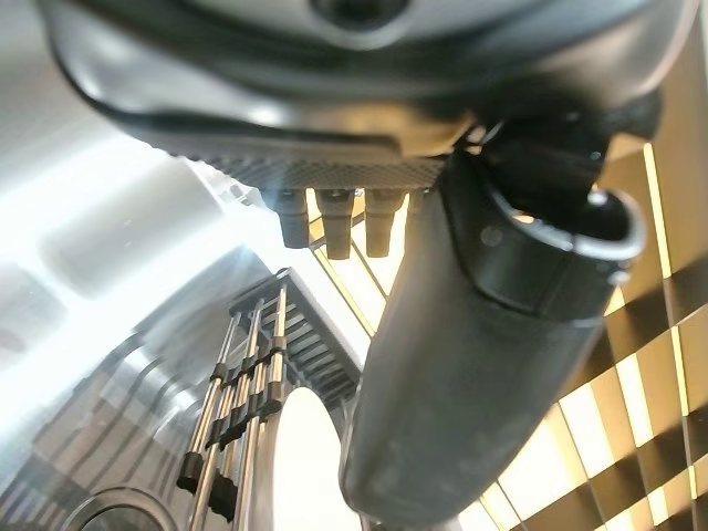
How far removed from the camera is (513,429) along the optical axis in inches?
2.48

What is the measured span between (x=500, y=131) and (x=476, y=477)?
2.59 inches

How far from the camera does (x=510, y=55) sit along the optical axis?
4.1 centimetres

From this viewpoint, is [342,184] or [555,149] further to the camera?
[342,184]

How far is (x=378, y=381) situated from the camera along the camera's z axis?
7.2 cm

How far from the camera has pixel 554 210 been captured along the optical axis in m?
0.053

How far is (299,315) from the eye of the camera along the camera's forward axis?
467 millimetres

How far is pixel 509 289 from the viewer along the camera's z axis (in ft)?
0.166

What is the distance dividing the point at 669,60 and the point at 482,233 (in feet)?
0.108

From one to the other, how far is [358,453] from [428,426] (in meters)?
0.024

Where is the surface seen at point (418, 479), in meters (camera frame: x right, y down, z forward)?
(0.011, 0.044, 0.074)

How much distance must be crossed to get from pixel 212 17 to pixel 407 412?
0.226 feet

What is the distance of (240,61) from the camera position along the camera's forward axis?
0.139 feet

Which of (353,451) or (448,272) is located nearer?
(448,272)

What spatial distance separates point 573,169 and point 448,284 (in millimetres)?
24

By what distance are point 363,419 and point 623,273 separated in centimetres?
5.8

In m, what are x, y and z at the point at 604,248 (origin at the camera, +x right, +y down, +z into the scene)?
(0.033, -0.004, 0.048)

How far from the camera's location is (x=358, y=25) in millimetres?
39

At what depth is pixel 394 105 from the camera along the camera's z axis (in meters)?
0.047

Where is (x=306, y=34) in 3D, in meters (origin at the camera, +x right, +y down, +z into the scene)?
(-0.007, -0.029, 0.040)

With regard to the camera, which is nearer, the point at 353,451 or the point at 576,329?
the point at 576,329
